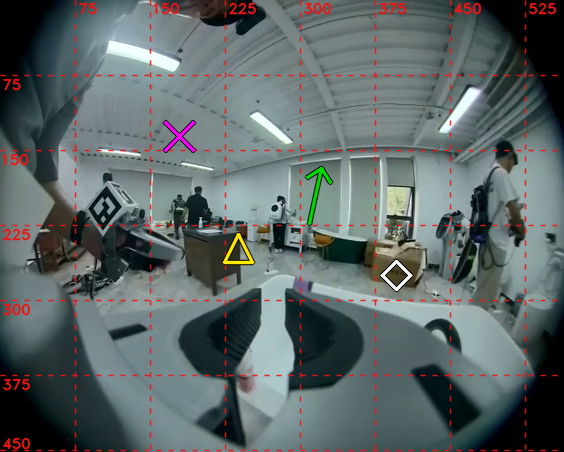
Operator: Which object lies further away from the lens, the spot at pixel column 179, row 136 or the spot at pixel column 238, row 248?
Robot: the spot at pixel column 179, row 136
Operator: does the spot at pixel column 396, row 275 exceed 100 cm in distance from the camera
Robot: yes
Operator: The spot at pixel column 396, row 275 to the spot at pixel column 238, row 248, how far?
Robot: 239 cm
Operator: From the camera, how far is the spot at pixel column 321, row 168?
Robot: 336 cm
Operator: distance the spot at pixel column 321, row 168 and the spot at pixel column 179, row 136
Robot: 374 cm
